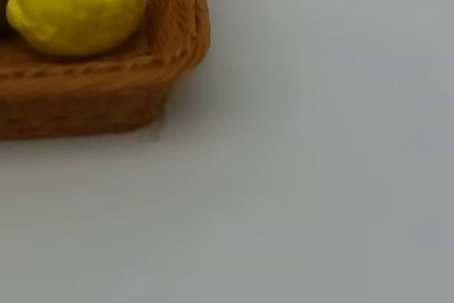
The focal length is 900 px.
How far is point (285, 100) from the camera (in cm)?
57.6
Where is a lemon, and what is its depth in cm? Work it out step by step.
Location: (78, 3)
Edges: (9, 1), (145, 1)
Apparent size = 145 - 9 = 136 px
Real size ≈ 8.4 cm
Distance = focal length · real size / apparent size = 900 · 8.4 / 136 = 55.6 cm
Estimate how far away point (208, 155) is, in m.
0.542
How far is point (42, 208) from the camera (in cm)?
51.2
